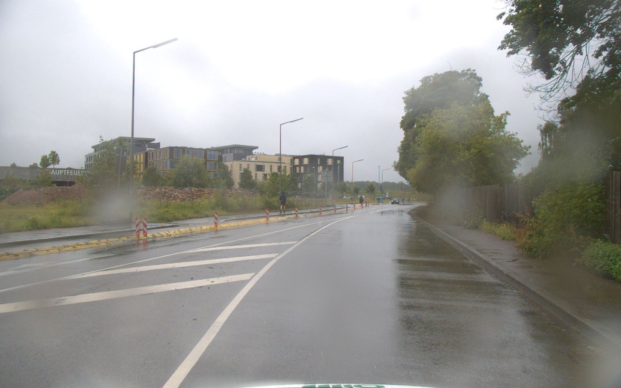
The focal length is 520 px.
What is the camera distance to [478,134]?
41626 millimetres

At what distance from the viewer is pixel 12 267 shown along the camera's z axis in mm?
11807

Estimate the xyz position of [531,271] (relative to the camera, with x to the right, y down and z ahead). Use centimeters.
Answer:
(431, 153, 1044)

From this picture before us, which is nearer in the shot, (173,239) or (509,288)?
(509,288)

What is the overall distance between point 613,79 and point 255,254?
71.0 ft

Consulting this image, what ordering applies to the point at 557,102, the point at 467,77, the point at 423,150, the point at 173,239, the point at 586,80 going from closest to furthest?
1. the point at 173,239
2. the point at 557,102
3. the point at 586,80
4. the point at 423,150
5. the point at 467,77

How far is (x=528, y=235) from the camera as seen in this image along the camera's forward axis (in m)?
14.4

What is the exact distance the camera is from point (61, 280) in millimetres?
8762

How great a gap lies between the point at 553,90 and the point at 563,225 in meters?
12.9

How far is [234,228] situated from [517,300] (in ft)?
59.1

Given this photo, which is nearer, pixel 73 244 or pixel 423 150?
pixel 73 244

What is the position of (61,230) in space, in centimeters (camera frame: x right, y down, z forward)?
(-1015, 149, 2086)

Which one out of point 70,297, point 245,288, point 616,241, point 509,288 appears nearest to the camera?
point 70,297

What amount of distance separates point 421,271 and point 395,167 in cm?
4087

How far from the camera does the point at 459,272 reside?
10.8m

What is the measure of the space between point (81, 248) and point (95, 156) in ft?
83.4

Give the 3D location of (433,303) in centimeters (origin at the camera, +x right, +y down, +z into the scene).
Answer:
(178, 162, 788)

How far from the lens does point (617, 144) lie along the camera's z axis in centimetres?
1252

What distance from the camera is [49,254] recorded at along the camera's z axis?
13.4m

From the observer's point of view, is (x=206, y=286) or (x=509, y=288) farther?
(x=509, y=288)

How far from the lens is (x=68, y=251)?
14.0 meters

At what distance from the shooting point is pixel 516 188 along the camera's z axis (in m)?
19.9

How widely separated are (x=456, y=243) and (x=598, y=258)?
24.2 feet
